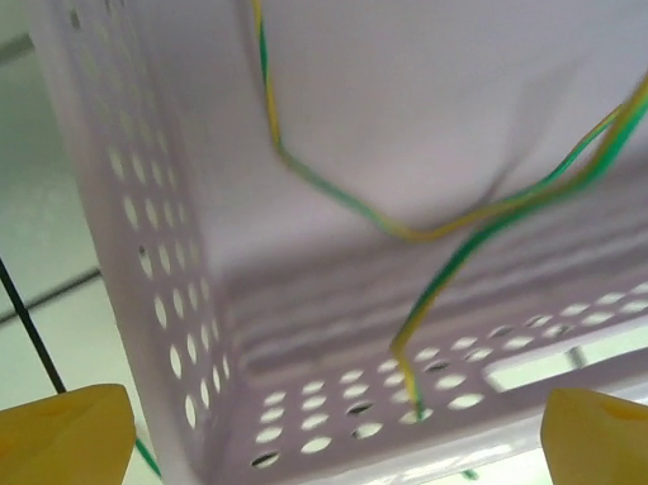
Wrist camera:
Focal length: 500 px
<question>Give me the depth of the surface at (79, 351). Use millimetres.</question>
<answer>210 mm</answer>
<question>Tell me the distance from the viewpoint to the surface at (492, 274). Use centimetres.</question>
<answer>21.2 cm</answer>
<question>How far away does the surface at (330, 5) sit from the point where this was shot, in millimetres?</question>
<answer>209 mm</answer>
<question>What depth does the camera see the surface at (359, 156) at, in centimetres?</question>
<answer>21.0 cm</answer>
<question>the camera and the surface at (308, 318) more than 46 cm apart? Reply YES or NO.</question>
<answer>NO</answer>
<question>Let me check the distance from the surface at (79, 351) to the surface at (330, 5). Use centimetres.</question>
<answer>17.9 cm</answer>
